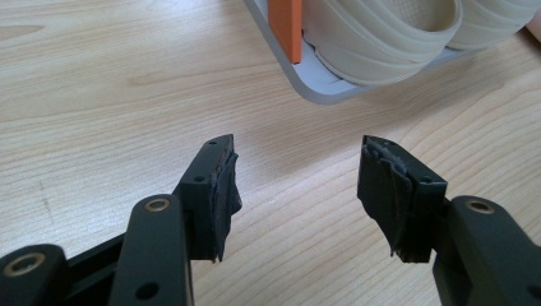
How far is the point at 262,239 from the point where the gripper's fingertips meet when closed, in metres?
0.06

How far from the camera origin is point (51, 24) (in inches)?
6.71

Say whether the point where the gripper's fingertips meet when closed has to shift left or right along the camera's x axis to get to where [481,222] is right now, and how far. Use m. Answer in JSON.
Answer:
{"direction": "right", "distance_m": 0.038}

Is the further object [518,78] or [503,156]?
[518,78]

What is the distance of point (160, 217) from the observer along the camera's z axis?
0.218 feet

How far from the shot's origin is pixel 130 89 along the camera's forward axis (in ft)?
0.55

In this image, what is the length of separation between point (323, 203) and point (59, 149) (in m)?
0.15

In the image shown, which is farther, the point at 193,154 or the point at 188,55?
the point at 188,55

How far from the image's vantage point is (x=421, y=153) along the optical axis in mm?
205

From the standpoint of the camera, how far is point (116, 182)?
0.481 ft

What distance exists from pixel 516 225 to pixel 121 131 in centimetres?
17.1

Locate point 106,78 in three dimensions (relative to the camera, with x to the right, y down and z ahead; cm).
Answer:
(-9.9, -4.5, 16.6)

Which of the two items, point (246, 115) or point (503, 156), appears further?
point (503, 156)

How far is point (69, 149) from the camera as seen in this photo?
14.7 centimetres

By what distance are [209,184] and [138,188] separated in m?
0.09

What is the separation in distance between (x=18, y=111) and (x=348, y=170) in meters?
0.19

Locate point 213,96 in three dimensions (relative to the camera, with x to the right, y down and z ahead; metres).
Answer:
(-0.037, -0.037, 0.180)

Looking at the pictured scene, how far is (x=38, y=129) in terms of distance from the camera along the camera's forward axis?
14.7cm

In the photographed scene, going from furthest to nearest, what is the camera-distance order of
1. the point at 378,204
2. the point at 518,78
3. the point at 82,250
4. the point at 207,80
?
the point at 518,78, the point at 207,80, the point at 82,250, the point at 378,204

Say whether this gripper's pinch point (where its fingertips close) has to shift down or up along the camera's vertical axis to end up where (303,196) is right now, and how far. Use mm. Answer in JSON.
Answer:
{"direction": "down", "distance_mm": 19}

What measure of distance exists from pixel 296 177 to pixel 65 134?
0.13 metres

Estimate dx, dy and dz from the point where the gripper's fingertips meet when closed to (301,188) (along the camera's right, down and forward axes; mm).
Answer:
(10, 14, 58)

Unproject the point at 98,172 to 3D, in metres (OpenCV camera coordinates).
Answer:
(-0.091, 0.010, 0.146)

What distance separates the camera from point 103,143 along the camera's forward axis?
0.15 metres

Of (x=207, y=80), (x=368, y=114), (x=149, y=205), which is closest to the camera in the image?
(x=149, y=205)

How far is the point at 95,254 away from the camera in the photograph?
6.6 cm

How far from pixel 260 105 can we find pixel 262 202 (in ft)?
0.21
